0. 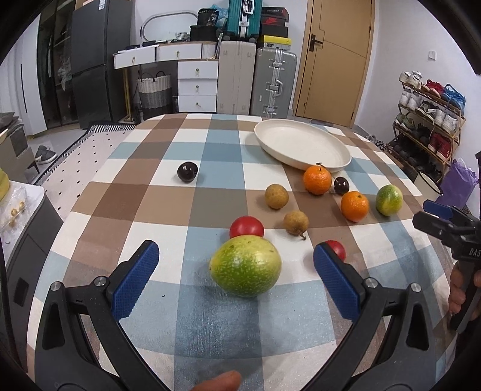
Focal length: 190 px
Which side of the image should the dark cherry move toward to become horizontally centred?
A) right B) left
B) left
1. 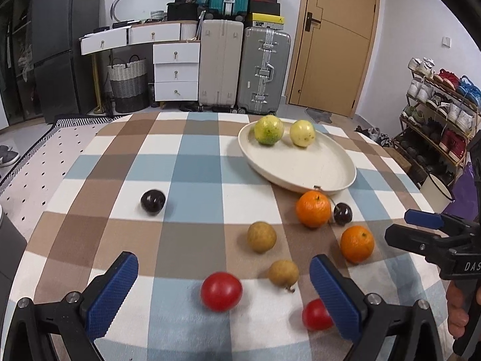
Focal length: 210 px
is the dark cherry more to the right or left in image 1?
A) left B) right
A) left
